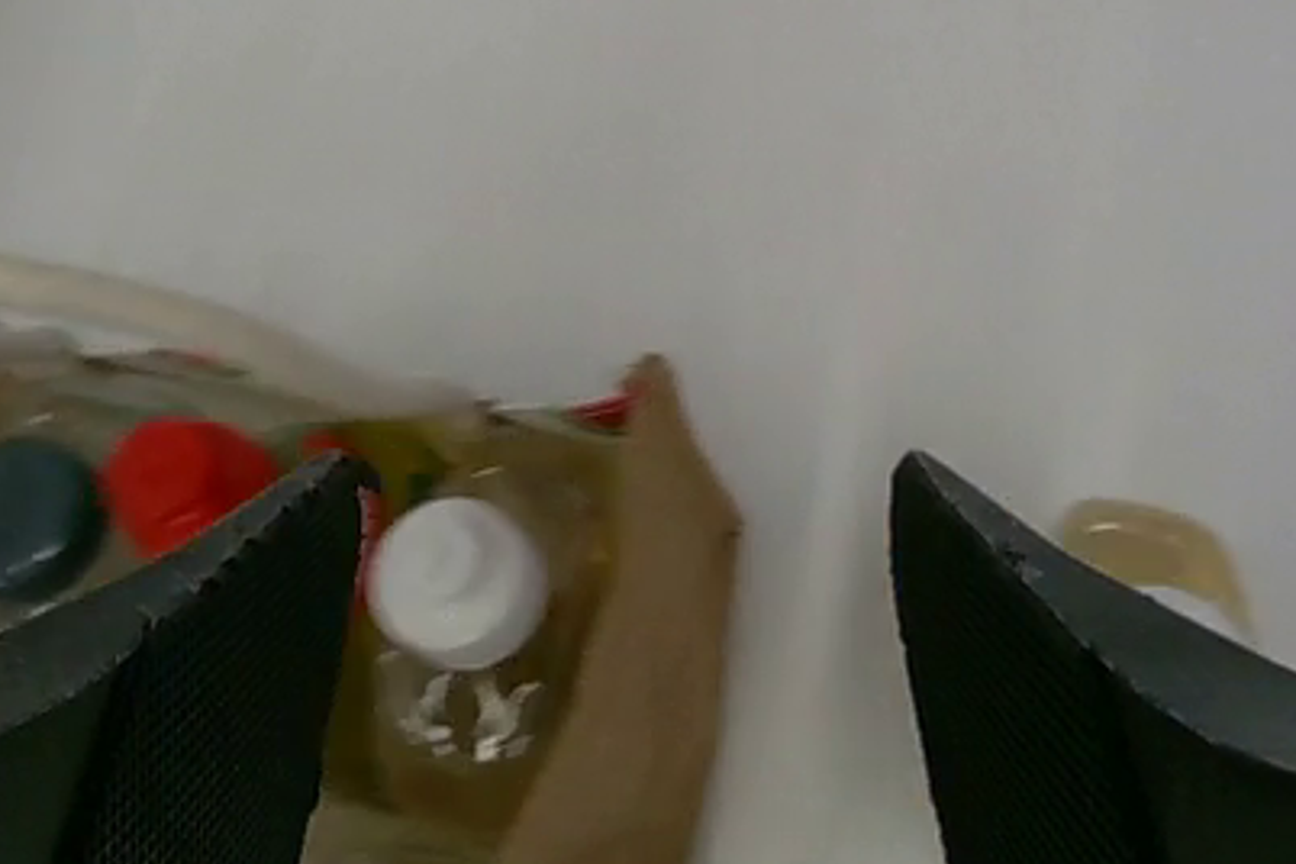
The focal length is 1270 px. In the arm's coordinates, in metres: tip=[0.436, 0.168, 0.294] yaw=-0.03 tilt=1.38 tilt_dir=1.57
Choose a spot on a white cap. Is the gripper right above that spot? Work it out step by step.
White cap: at (459, 578)
Going straight down, the gripper lands at: (762, 799)
Offset right in the picture ≈ -0.047 m
Offset up in the picture ≈ 0.017 m
Picture right, in the arm's axes = (cos(yaw), sin(yaw)) = (cos(-0.03), sin(-0.03)) = (1.000, -0.030)
Picture up, in the arm's axes = (-sin(yaw), cos(yaw)) = (0.030, 1.000)
Move = offset right × picture right + offset up × picture up = -0.047 × (1.000, -0.030) + 0.017 × (0.030, 1.000) = (-0.046, 0.018) m
Goal = tip + move = (0.436, 0.168) + (-0.046, 0.018) = (0.390, 0.186) m
Distance to move = √((-0.046)² + 0.018²) = 0.049 m
Lined up (within 0.02 m)? 0.049 ≥ 0.02, so no
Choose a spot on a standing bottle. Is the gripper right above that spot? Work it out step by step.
Standing bottle: at (1155, 559)
Going straight down, the gripper lands at: (762, 799)
Offset right in the picture ≈ 0.088 m
Offset up in the picture ≈ 0.023 m
Picture right, in the arm's axes = (cos(yaw), sin(yaw)) = (cos(-0.03), sin(-0.03)) = (1.000, -0.030)
Picture up, in the arm's axes = (-sin(yaw), cos(yaw)) = (0.030, 1.000)
Move = offset right × picture right + offset up × picture up = 0.088 × (1.000, -0.030) + 0.023 × (0.030, 1.000) = (0.089, 0.020) m
Goal = tip + move = (0.436, 0.168) + (0.089, 0.020) = (0.525, 0.188) m
Distance to move = √(0.089² + 0.020²) = 0.091 m
Lined up (within 0.02 m)? 0.091 ≥ 0.02, so no
